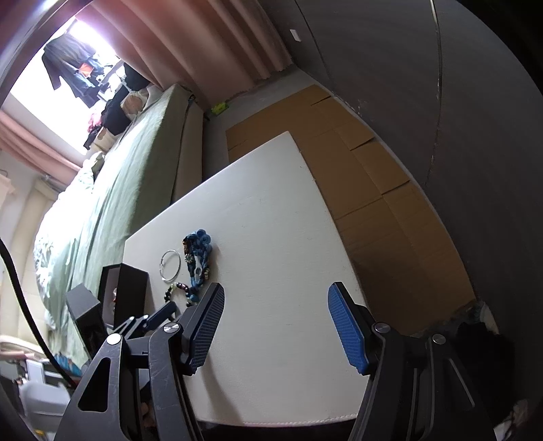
Q1. Looking at this photo, what's the depth of the green cover at (112, 204) in centimetres?
A1. 59.9 centimeters

